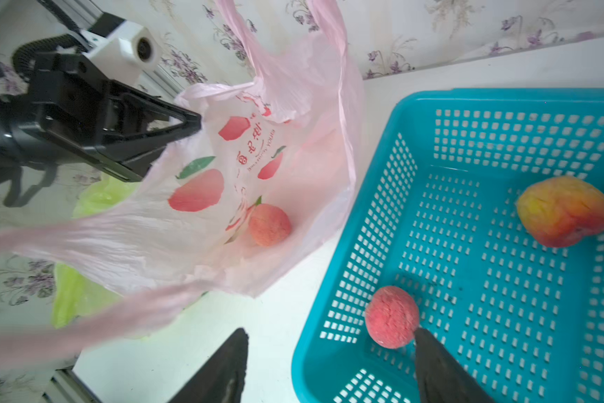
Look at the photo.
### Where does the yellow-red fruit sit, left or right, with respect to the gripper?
right

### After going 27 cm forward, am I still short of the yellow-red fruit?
no

